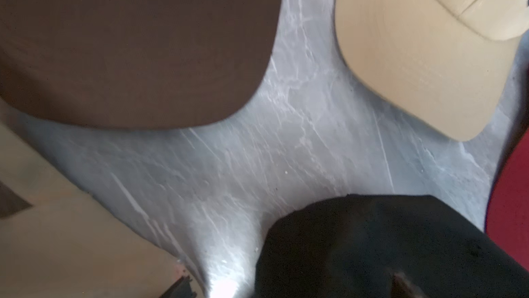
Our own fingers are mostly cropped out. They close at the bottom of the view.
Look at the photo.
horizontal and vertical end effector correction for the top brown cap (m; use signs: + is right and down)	(-0.083, -0.086)
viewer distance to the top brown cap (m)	0.106
